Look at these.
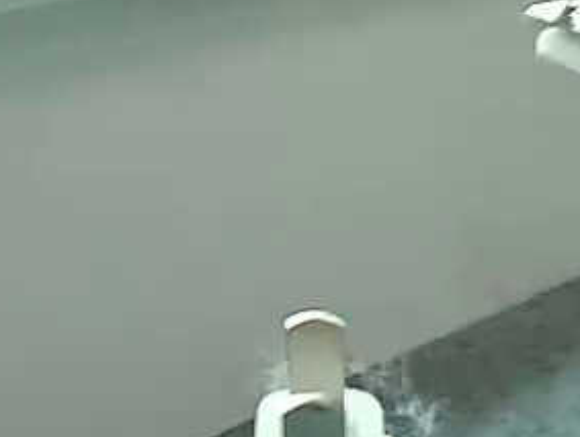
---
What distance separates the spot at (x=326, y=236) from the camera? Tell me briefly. Somewhere near 20.2 inches.
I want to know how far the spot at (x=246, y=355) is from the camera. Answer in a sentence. That's 19.7 inches.
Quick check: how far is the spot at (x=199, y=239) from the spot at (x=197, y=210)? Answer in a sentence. I get 0.6 inches.
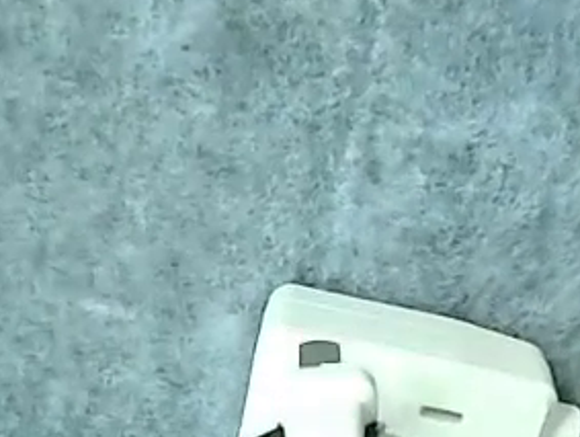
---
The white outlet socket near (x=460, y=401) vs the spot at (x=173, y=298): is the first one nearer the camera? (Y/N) Y.
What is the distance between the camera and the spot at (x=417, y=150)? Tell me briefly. 6.0 inches, roughly.
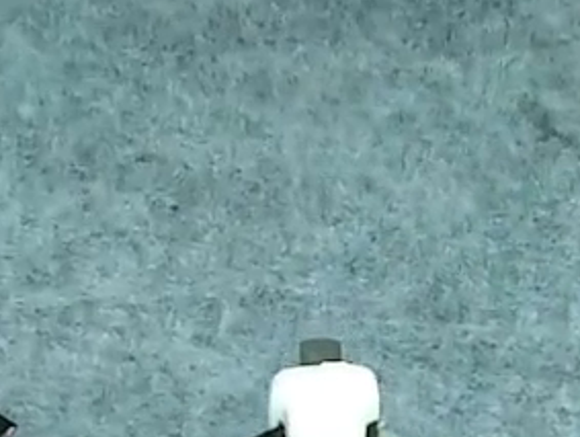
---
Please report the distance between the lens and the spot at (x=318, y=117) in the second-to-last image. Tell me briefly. Around 6.0 inches.
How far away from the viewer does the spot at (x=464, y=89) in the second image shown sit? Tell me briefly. Roughly 5.9 inches.
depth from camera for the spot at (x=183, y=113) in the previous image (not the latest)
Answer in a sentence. The depth is 6.2 inches.
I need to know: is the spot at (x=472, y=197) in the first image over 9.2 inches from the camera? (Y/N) Y.
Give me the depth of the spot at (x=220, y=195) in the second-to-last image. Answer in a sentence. That's 6.3 inches.
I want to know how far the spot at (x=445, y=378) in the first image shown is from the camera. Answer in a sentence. It's about 20.3 inches away.
